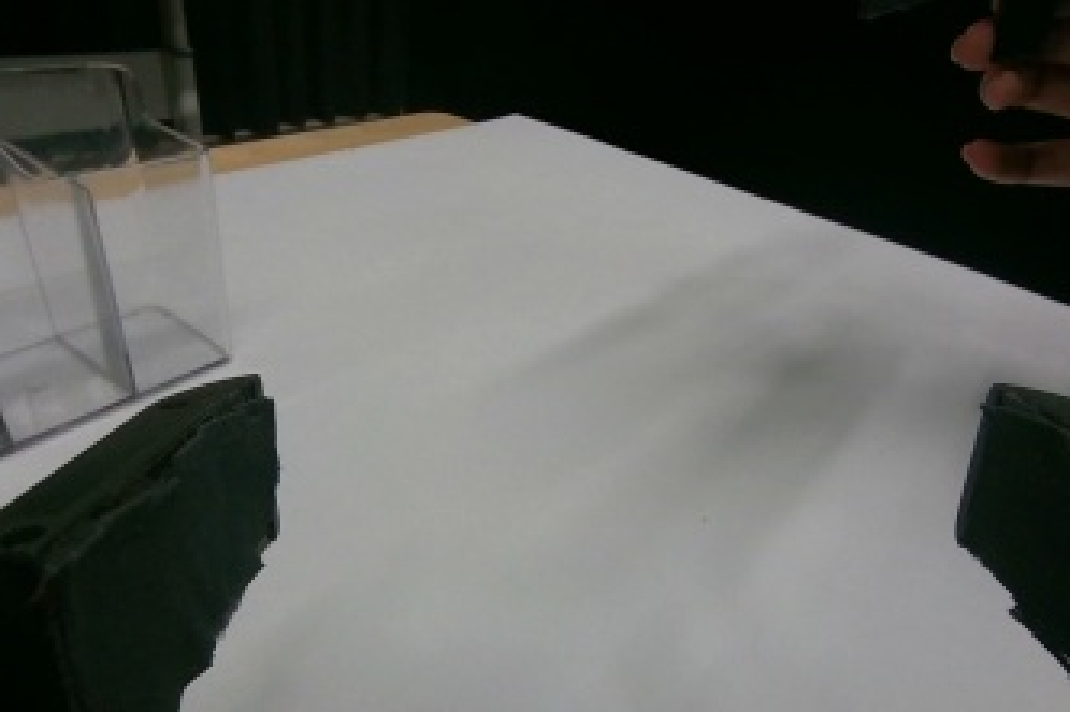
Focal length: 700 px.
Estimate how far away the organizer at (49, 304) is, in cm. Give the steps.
True span ≈ 12.3 cm
Opposite edges: (29, 68), (49, 429)
Apparent span = sqrt((49 - 29)^2 + (429 - 68)^2) = 362 px
Depth = focal length * true span / apparent span = 700 * 12.3 / 362 = 23.8 cm
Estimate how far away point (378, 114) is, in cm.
259.7
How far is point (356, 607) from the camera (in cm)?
19.9
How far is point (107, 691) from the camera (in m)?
0.06
